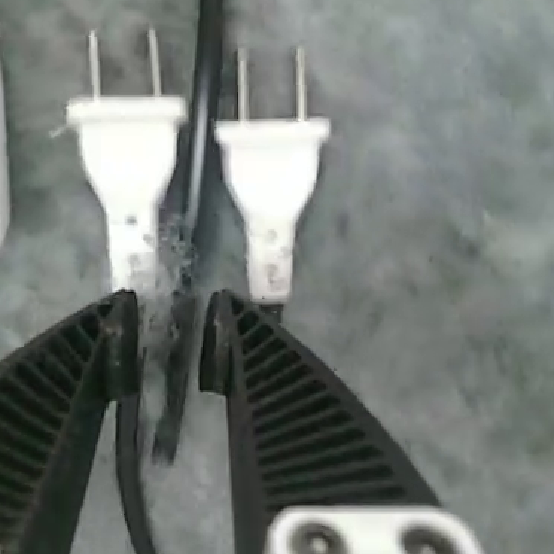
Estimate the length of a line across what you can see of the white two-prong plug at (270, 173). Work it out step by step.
True size ~ 2.0 cm
Edges: (224, 162), (314, 184)
Size in pixels = sqrt((314 - 224)**2 + (184 - 162)**2) = 93 px
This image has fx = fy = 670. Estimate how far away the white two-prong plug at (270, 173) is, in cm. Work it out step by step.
Depth = focal length * true size / size in pixels = 670 * 2.0 / 93 = 14.4 cm
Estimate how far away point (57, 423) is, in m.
0.10
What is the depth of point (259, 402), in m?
0.10
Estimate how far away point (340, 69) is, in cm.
14.6
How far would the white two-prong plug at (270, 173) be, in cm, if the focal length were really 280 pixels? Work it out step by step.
Depth = focal length * true size / size in pixels = 280 * 2.0 / 93 = 6.0 cm
